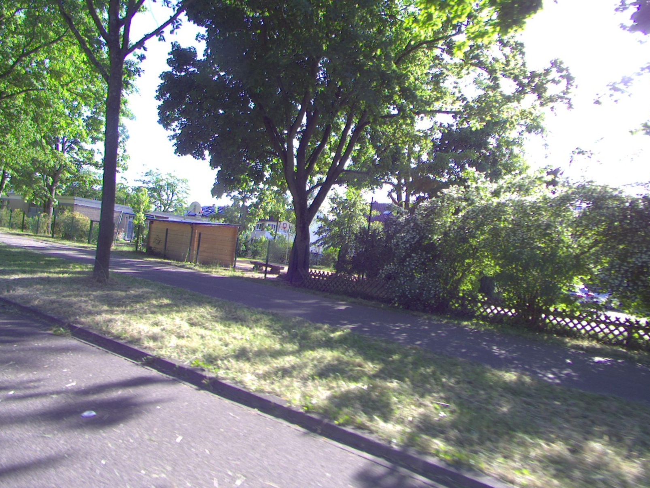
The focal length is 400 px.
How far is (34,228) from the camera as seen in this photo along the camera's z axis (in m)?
29.9

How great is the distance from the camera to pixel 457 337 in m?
8.37

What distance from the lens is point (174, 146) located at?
15.5 m

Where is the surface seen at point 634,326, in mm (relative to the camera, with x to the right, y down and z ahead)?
(7424, 1911, 9670)

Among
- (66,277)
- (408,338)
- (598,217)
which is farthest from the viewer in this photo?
(598,217)

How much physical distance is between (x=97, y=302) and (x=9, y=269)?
4.79 metres

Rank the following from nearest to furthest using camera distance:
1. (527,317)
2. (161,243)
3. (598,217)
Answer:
1. (598,217)
2. (527,317)
3. (161,243)

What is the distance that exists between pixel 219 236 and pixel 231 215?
29.0 m

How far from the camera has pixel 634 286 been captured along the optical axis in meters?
8.58

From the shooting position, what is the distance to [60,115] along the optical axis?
17030 mm

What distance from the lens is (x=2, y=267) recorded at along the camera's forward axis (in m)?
10.2

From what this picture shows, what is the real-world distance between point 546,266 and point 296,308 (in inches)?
232

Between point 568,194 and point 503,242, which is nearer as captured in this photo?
point 568,194

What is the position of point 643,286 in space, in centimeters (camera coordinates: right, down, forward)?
(665, 85, 846)

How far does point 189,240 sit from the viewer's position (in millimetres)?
20138

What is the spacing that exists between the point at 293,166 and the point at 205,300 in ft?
29.4

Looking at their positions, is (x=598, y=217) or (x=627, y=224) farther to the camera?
(x=598, y=217)

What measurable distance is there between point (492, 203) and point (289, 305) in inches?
238

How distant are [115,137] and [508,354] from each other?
9275 mm

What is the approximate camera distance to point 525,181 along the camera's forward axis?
10125 mm

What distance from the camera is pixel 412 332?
8.32 meters

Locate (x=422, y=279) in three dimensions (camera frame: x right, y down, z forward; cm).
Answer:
(270, 94, 1111)

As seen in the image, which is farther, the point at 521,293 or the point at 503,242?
the point at 503,242
